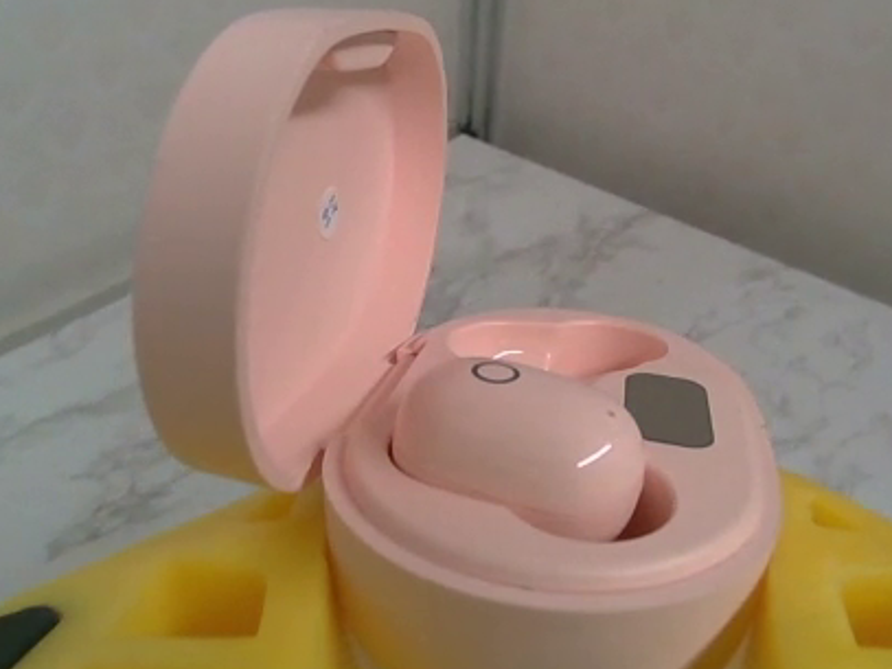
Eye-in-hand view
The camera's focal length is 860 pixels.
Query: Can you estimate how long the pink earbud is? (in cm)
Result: Somewhere around 2.0 cm.
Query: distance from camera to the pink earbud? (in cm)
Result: 6.4 cm.
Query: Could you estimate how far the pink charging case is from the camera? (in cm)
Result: The pink charging case sits about 7.6 cm away.
